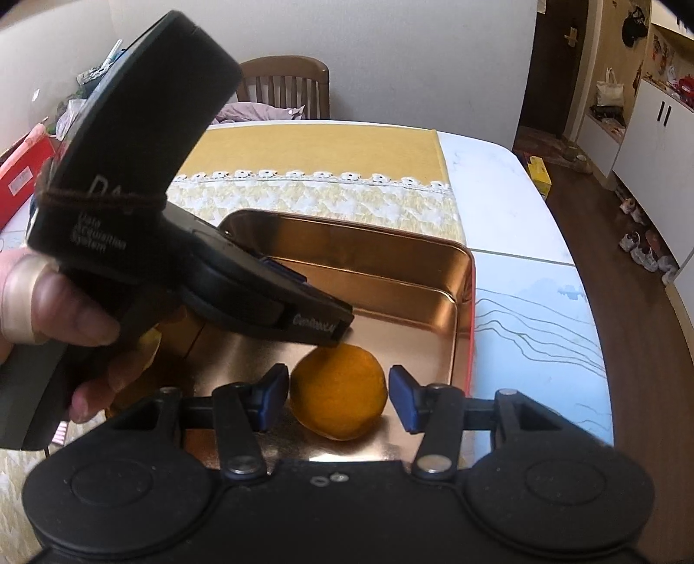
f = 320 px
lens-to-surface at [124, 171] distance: 6.3cm.
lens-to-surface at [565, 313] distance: 24.0cm.
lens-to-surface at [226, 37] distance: 84.7cm.
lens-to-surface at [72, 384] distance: 9.6cm.
